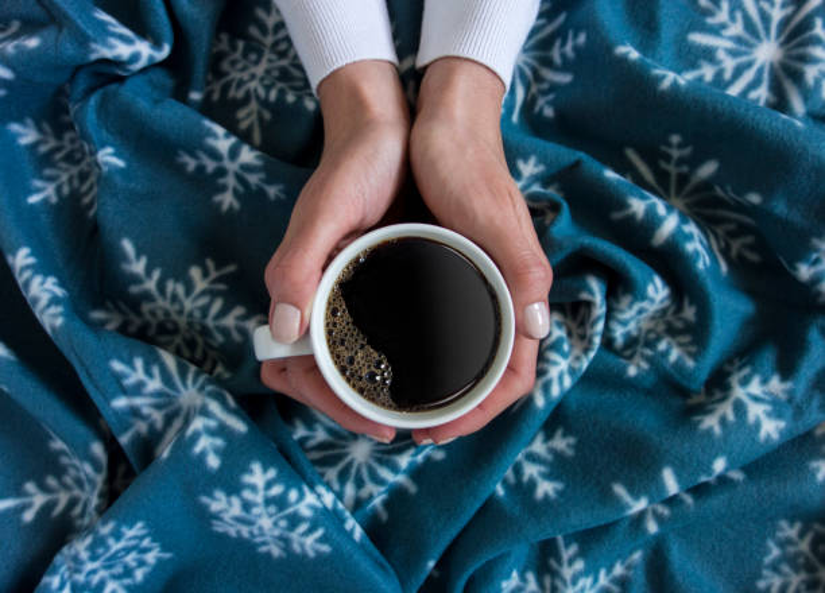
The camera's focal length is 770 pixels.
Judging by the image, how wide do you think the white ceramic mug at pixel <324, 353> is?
Something like 89 millimetres.
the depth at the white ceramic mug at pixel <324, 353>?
Maybe 344 millimetres.
